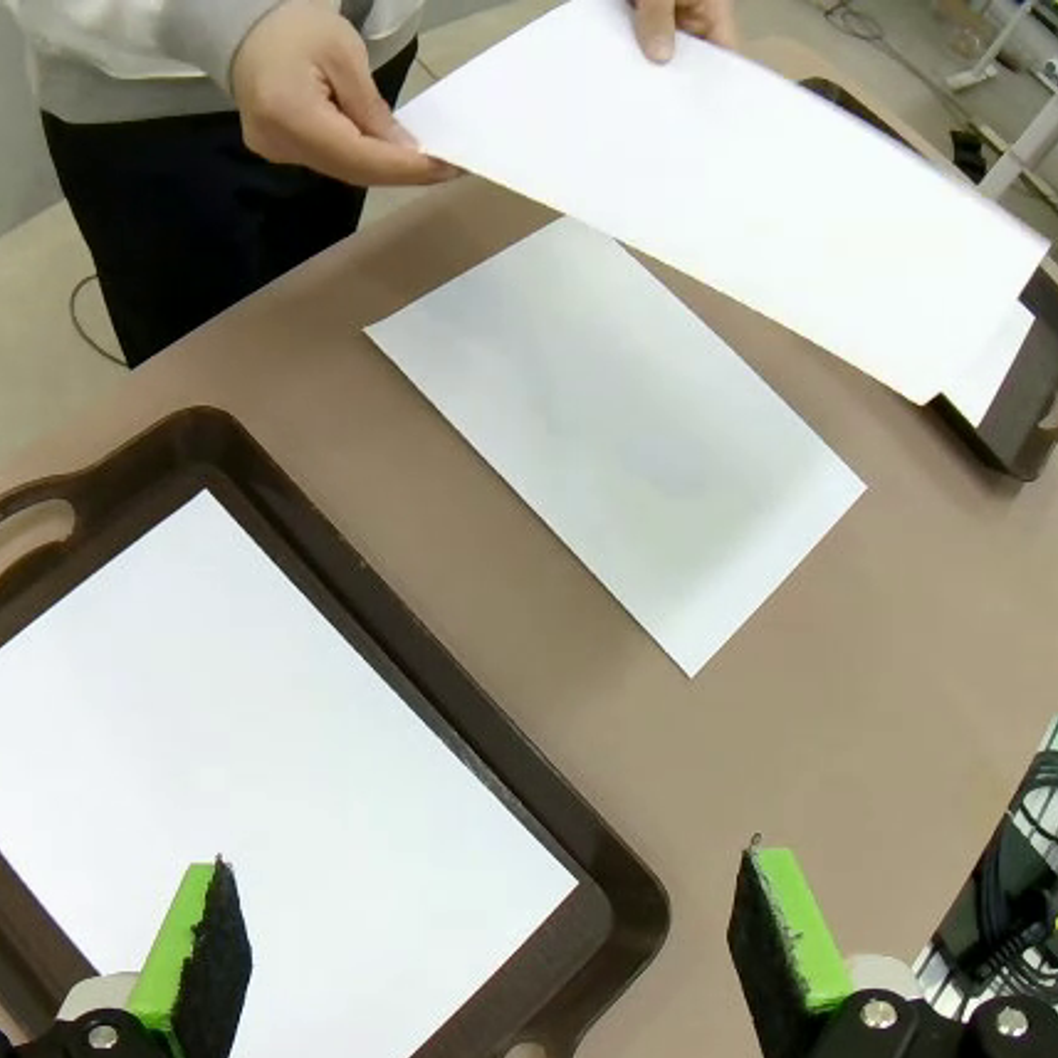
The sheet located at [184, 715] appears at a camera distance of 17.4 inches.
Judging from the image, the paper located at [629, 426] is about 11.5 inches long.
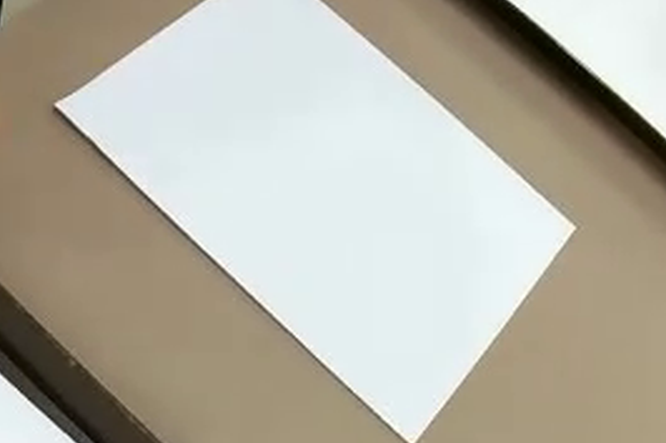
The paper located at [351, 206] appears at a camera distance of 22.3 inches.
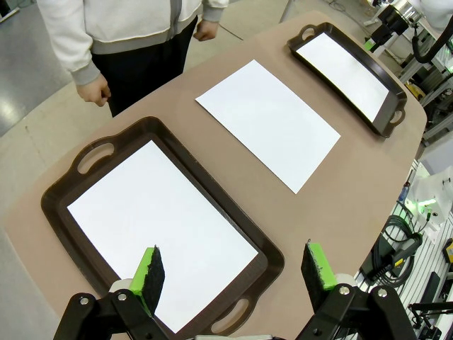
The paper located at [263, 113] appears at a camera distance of 22.3 inches.
